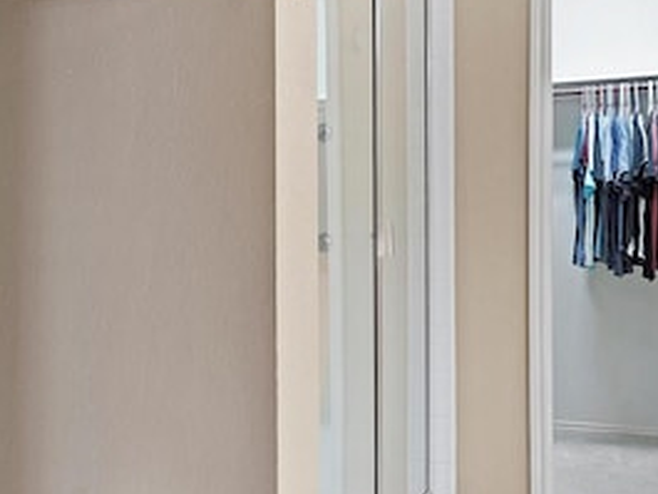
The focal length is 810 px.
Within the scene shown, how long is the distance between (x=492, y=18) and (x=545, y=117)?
0.38 metres

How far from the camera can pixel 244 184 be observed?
3.67 ft

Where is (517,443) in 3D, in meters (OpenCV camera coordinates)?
(0.61, 0.64, 2.70)

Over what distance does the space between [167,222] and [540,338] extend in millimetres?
1785

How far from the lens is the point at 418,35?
2.67 m

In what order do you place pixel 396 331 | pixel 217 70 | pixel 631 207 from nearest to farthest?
pixel 217 70 < pixel 396 331 < pixel 631 207

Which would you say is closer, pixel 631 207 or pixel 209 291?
pixel 209 291

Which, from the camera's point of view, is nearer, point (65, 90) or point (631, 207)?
point (65, 90)

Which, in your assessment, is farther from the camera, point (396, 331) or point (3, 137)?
point (396, 331)

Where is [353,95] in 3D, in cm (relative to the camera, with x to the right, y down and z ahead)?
(6, -39, 207)

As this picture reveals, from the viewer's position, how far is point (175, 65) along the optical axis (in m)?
1.15

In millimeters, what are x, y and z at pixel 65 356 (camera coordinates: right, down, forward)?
(-400, 165, 1211)

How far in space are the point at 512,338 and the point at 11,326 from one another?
6.00ft

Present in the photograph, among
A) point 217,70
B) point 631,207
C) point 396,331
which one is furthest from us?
point 631,207

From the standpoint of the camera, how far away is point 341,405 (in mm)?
1950

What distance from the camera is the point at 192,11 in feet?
3.74

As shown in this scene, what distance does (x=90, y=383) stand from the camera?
1.20 metres

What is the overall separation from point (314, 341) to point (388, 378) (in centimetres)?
113

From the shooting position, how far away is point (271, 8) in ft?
3.63

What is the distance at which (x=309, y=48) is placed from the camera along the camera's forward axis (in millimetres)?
1249

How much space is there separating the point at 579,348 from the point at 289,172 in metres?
3.64

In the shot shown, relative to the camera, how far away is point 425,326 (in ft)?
8.99

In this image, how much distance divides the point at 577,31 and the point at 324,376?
318 cm
